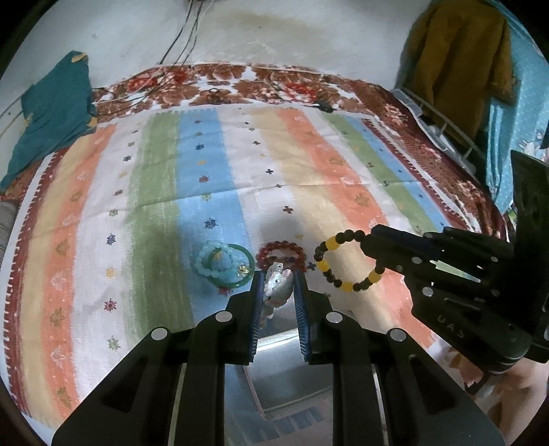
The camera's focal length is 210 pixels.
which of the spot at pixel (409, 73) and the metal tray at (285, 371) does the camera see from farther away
It's the spot at pixel (409, 73).
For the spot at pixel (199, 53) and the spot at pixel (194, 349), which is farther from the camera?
That would be the spot at pixel (199, 53).
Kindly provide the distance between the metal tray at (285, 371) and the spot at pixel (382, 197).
Roughly 17.8 inches.
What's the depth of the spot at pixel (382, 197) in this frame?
Roughly 19.4 inches.
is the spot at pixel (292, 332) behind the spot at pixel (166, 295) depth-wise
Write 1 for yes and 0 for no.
0
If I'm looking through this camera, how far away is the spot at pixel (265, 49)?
About 28.1 inches from the camera.
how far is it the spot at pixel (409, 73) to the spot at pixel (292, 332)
They're about 58.1 inches apart.
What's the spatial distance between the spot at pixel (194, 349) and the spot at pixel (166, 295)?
About 9.8 inches apart.
